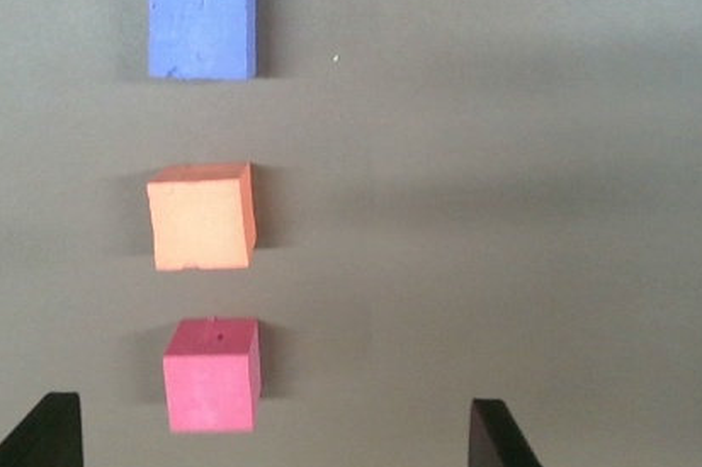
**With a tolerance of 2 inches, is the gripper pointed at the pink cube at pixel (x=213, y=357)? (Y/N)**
N

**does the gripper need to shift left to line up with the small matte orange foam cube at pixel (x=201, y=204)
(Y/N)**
Y

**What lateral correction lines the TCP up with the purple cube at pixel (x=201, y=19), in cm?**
6.1 centimetres left

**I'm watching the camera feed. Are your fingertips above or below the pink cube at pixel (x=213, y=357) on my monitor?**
below

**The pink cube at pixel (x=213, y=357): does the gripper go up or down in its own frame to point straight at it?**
down

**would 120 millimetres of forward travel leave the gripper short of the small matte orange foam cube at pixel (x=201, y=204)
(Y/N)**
Y

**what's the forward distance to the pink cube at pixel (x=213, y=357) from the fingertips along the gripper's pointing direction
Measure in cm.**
approximately 28.5 centimetres

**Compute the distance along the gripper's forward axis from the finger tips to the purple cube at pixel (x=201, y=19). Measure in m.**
approximately 0.251 metres

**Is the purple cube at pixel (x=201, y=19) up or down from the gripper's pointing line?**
up

